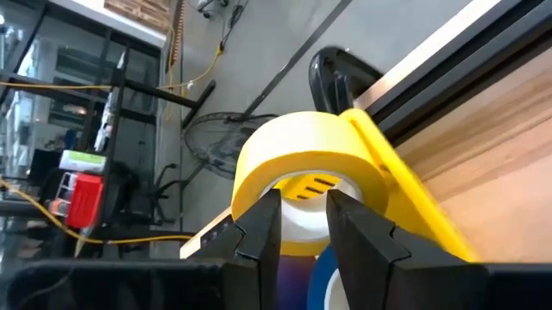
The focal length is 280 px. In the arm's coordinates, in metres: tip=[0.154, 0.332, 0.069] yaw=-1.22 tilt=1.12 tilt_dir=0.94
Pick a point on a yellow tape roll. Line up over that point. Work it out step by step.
Yellow tape roll: pixel (302, 159)
Going straight down, the gripper lands at: (303, 205)
Offset right in the picture ~ 0.016 m
Offset up in the picture ~ 0.009 m
Picture right, in the arm's axes = (cos(yaw), sin(yaw)) = (cos(-1.22), sin(-1.22)) = (0.344, -0.939)
Picture up, in the arm's axes = (-sin(yaw), cos(yaw)) = (0.939, 0.344)
Move = offset right * picture right + offset up * picture up = 0.016 * (0.344, -0.939) + 0.009 * (0.939, 0.344) = (0.014, -0.012) m
Target = tip + move = (0.154, 0.332) + (0.014, -0.012) = (0.168, 0.320) m
Length of the move = sqrt(0.014**2 + (-0.012)**2) = 0.018 m
Lined up before moving (within 0.02 m)? 0.018 < 0.02, so yes
